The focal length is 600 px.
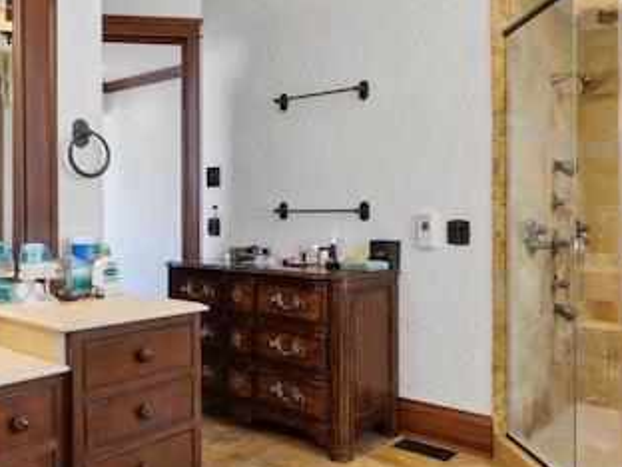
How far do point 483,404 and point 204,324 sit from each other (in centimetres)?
151

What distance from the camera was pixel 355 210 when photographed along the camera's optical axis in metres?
3.22

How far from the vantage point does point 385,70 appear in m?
3.09

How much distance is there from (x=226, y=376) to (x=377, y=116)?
1.59 meters

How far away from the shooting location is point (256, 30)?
12.0ft

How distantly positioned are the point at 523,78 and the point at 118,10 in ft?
8.30

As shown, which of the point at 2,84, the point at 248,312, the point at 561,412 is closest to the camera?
the point at 2,84

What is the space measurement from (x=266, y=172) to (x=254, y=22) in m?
0.93

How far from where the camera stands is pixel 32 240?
2.13 metres

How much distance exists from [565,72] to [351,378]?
5.44 ft

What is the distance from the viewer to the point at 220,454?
9.47 ft

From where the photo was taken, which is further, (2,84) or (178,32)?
(178,32)

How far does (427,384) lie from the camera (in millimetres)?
2991

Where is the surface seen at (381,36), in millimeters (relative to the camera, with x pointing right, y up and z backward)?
(375, 1030, -3089)

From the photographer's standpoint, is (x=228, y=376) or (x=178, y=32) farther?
(x=178, y=32)

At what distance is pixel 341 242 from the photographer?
3.29 m

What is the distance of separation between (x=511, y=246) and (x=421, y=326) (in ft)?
2.01

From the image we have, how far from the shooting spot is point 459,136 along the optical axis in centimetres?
284

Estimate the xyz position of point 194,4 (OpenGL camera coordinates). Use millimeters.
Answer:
(-758, 1500, -3904)

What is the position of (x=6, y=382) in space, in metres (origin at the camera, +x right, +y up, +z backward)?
(-0.74, -0.36, -1.51)

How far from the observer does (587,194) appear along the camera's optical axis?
2622 millimetres

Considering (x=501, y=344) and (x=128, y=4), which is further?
(x=128, y=4)

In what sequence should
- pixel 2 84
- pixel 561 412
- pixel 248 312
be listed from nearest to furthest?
pixel 2 84, pixel 561 412, pixel 248 312
